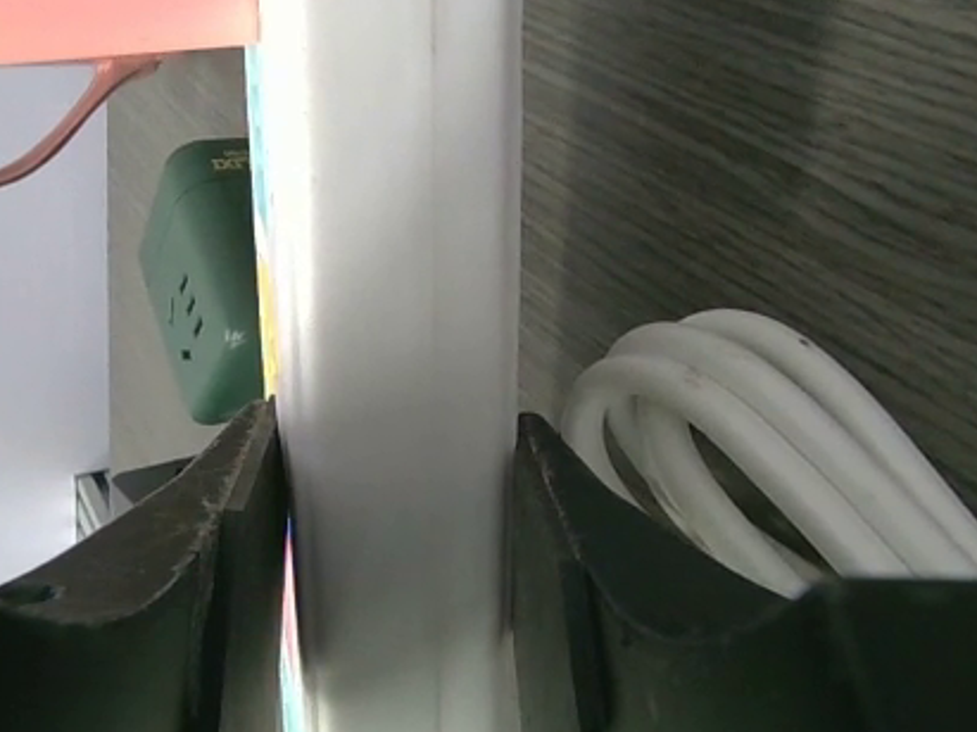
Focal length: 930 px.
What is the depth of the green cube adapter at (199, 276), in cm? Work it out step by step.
Physical size ≈ 7.1 cm
Edge pixels: (191, 143), (208, 423)
Apparent size = √((208 − 191)² + (423 − 143)²) = 281 px
Depth = focal length × physical size ÷ apparent size = 930 × 7.1 ÷ 281 = 23.5 cm
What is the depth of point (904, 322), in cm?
13.7
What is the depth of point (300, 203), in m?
0.11
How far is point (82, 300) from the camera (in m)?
0.60
